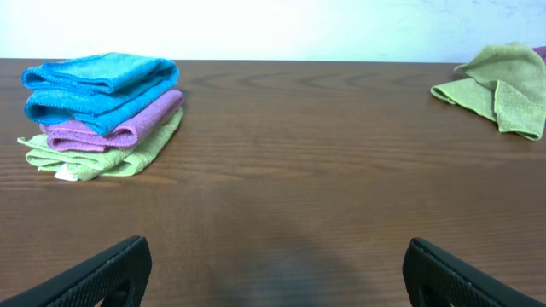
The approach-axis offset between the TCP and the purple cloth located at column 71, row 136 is 19 centimeters.
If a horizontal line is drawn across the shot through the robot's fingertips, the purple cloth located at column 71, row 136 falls above it.
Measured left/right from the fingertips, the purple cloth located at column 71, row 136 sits 21 centimeters to the left.
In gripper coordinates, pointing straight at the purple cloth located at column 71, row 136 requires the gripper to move down.
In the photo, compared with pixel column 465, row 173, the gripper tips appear lower.
